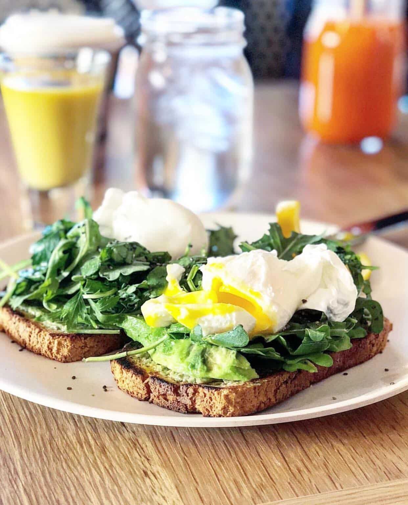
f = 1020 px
Of pixel 141,87 and the green avocado chunk, the one farther from the camera is pixel 141,87.
Seen from the camera, the poached egg seen at 256,292 lies at a depth of 41 cm.
In camera coordinates, the slice of toasted bread seen at 234,394 has a depth of 40 cm.
The z-distance from the camera to pixel 305,146 is 92 cm.
Between the clear mason jar seen at 193,107 and pixel 45,376, the greater distance from the camera belongs to the clear mason jar seen at 193,107.
